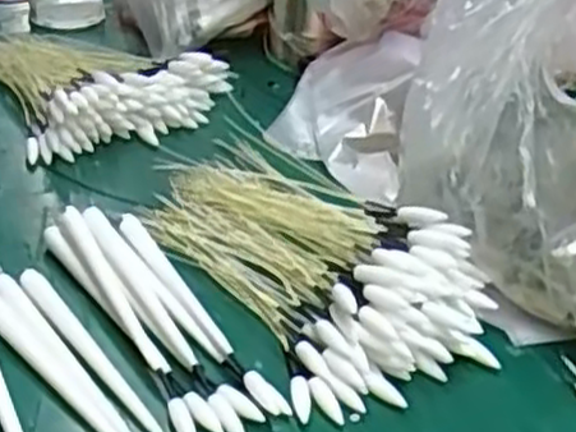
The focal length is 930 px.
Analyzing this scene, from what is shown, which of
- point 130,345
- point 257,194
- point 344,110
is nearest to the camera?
point 130,345

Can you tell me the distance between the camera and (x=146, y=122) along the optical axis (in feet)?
1.986

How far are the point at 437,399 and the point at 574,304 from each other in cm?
8.3

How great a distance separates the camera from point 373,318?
427mm

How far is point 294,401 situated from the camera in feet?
1.351

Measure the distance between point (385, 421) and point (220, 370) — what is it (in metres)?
0.074

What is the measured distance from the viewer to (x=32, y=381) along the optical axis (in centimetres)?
40.1

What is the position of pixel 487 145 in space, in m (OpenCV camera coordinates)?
(0.097, -0.036, 0.479)

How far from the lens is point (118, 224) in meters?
0.507

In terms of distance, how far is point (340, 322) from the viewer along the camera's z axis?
0.429 meters

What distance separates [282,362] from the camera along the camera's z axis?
431 millimetres

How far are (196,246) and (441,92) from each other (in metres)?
0.149

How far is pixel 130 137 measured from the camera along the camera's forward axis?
1.963ft

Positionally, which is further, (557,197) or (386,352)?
(557,197)

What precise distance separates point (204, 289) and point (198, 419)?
0.322 feet

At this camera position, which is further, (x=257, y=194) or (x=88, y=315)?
(x=257, y=194)

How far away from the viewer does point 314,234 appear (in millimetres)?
502

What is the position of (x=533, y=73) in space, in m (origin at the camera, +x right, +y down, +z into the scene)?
(0.123, -0.074, 0.494)

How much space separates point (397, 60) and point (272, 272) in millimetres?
204

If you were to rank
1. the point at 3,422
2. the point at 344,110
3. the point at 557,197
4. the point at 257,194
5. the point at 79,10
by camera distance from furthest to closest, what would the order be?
the point at 79,10 → the point at 344,110 → the point at 257,194 → the point at 557,197 → the point at 3,422

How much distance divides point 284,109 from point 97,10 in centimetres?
21.9

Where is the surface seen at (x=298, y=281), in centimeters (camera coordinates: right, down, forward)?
(0.3, 3.2, 46.7)
